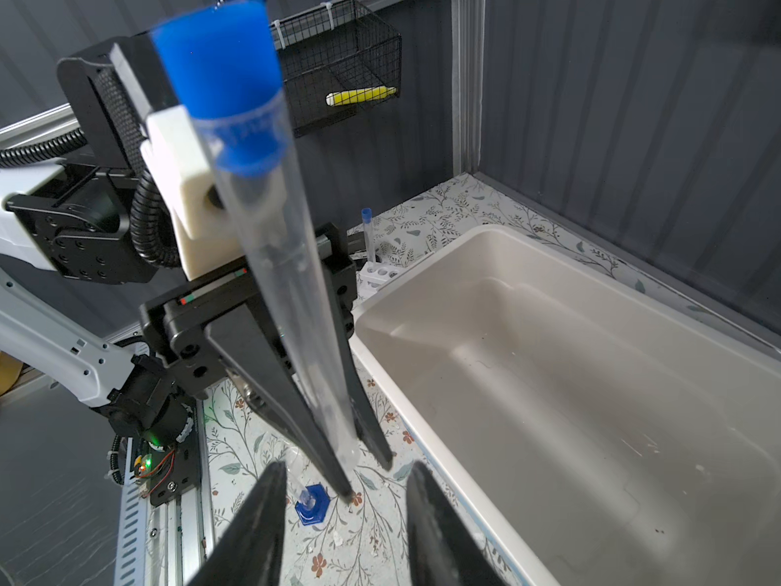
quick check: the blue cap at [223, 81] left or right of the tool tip Left, I think.
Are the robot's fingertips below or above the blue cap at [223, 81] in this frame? In the frame, the robot's fingertips are below the blue cap at [223, 81].
